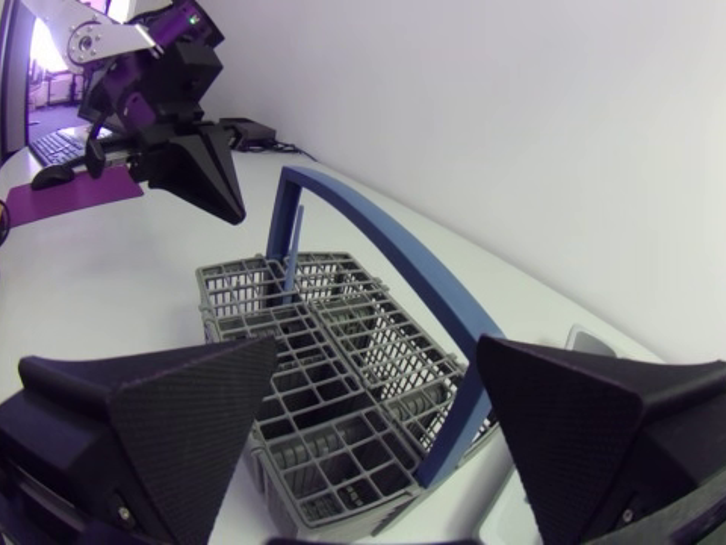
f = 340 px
Going straight from the surface at <557, 59> to the surface at <108, 226> covers 90.2 cm.
The estimated distance from the surface at <614, 73> to the surface at <207, 189> is 70.7 cm.
The distance between the lens and the surface at <522, 255> is 69.3 cm.
The distance between the lens and the surface at <108, 226> is 47.4 cm.
